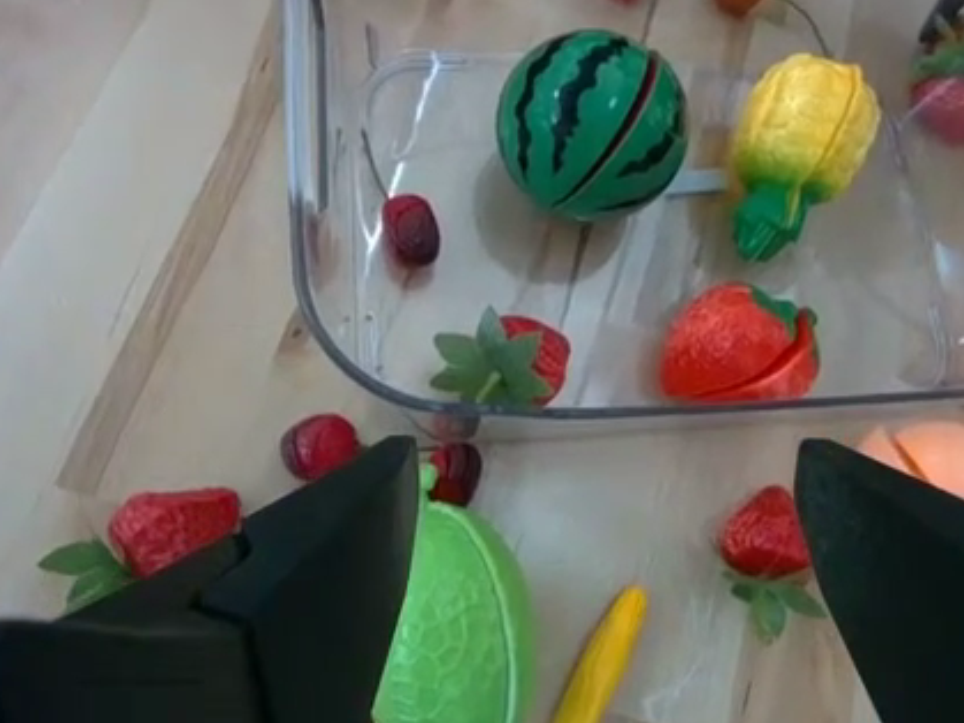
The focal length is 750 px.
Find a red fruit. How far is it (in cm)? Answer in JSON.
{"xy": [164, 526], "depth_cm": 19.6}
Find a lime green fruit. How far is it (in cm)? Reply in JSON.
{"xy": [461, 657], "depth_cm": 18.9}
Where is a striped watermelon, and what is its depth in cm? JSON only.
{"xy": [590, 116], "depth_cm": 22.2}
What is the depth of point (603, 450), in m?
0.256
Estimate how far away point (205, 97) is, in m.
0.261
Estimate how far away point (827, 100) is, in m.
0.261
